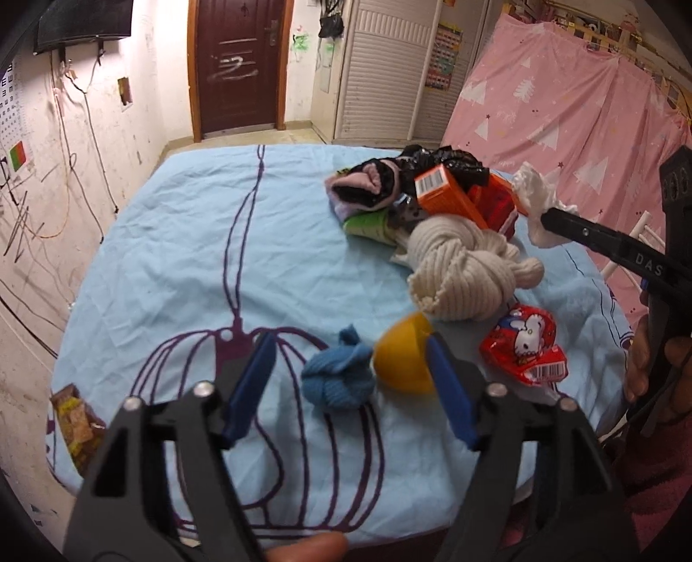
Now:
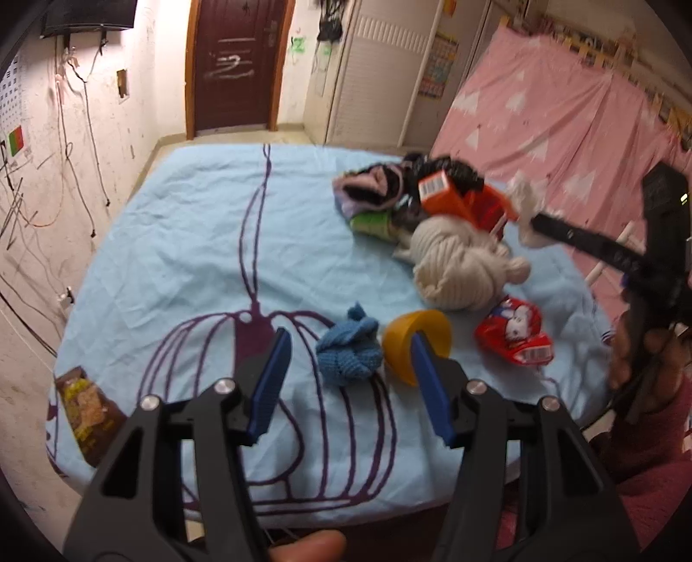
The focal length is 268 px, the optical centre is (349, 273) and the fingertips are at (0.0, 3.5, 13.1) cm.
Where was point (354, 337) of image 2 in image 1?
[346, 367]
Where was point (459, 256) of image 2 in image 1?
[460, 262]
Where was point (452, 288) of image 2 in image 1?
[452, 299]
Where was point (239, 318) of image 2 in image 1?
[221, 336]
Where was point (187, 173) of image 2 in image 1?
[178, 180]
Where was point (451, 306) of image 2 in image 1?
[452, 318]
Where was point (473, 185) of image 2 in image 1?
[477, 178]
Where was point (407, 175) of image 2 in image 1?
[403, 171]
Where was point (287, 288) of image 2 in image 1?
[271, 303]
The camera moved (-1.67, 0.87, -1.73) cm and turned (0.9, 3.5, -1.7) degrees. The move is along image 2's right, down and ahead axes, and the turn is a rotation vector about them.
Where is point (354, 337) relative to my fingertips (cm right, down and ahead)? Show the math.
In image 1: (346, 367)
Lens distortion: small
Without the rotation = (346, 367) rotated by (-0.9, -3.5, 1.7) degrees = (327, 372)
Shift in y = 372 - 337 = 35 px
Pixels from centre = 372 - 273 = 99 px
Depth = (focal length · move down - pixels from centre · move ahead) / shift = (268 · 0.87 - 99 · (-1.73)) / 35 = (233.16 - (-171.27)) / 35 = 404.43 / 35 = 11.6 cm
Right of the camera = (x - centre x) · depth / focal length = (354 - 349) · 11.6 / 268 = 0.2 cm
Down from the camera = (y - centre y) · depth / focal length = (337 - 273) · 11.6 / 268 = 2.8 cm
From the fingertips = (right, down, depth) - fingertips = (0.2, 2.8, 11.6) - (0.0, 3.5, 13.1) = (0.2, -0.7, -1.5) cm
Is that point where the fingertips would close? maybe
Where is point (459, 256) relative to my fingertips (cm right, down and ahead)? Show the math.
In image 1: (460, 262)
Lens distortion: small
Without the rotation = (460, 262) rotated by (-0.9, -3.5, 1.7) degrees = (441, 269)
Shift in x = 441 - 459 = -18 px
Pixels from centre = 441 - 349 = 92 px
Depth = (focal length · move right - pixels from centre · move ahead) / shift = (268 · (-1.67) - 92 · (-1.73)) / (-18) = (-447.56 - (-159.16)) / (-18) = -288.4 / (-18) = 16.0 cm
Right of the camera ≈ 7.0 cm
Down from the camera ≈ -1.1 cm
From the fingertips = (right, down, depth) - fingertips = (7.0, -1.1, 16.0) - (0.0, 3.5, 13.1) = (7.0, -4.6, 2.9) cm
Is that point where the fingertips would close? no
